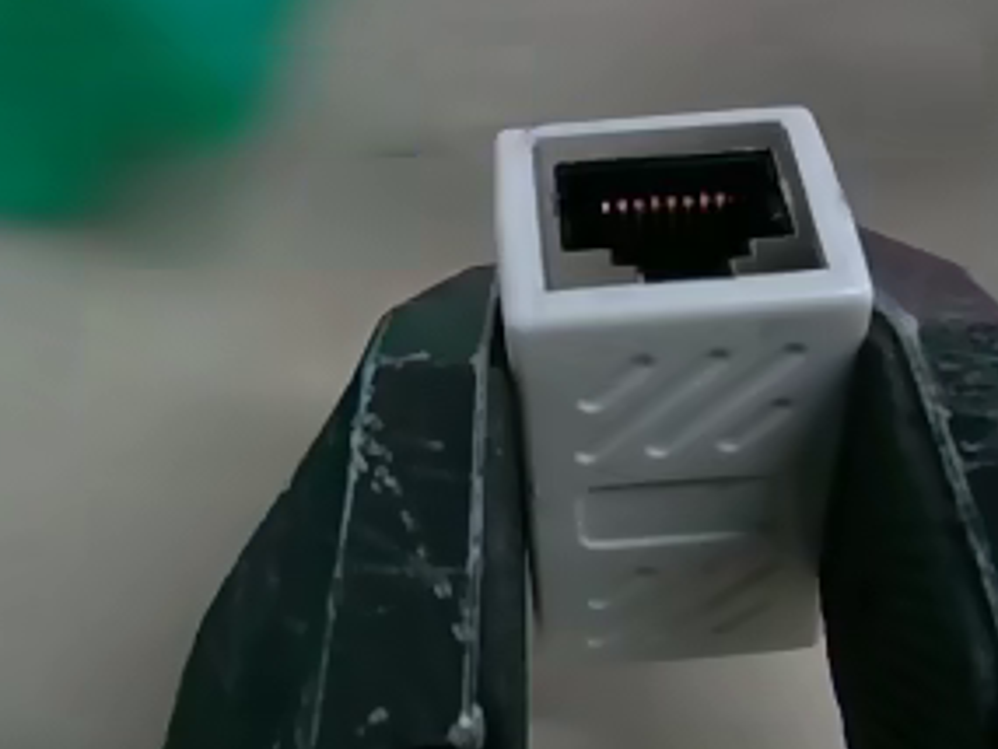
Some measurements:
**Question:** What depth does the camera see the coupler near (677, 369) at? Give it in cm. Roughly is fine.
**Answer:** 8

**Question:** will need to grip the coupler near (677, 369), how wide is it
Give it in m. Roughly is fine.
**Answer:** 0.02

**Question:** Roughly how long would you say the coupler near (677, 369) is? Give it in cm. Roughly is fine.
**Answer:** 4

